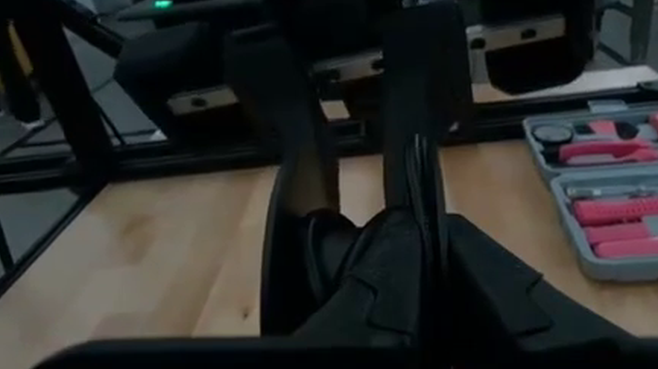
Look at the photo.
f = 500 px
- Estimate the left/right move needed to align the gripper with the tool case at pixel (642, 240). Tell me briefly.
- Best guess: 0.185 m to the right.
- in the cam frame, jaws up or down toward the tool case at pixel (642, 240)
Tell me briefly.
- Down from the camera's view.
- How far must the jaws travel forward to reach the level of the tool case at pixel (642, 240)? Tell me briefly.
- Around 0.230 m forward.
